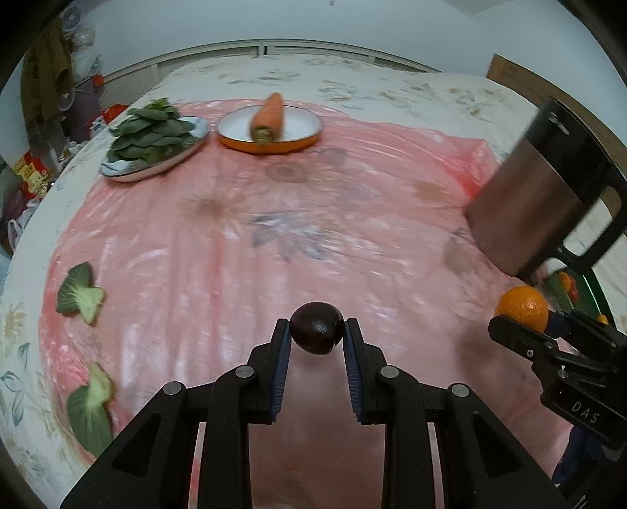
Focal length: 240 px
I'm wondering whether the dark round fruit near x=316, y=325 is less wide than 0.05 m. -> Yes.
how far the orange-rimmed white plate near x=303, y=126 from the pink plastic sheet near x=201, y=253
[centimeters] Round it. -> ~27 cm.
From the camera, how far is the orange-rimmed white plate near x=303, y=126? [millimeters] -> ~343 mm.
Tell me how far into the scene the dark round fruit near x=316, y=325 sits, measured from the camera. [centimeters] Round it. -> ~11 cm.
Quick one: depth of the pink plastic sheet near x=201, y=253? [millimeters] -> ~190 mm.
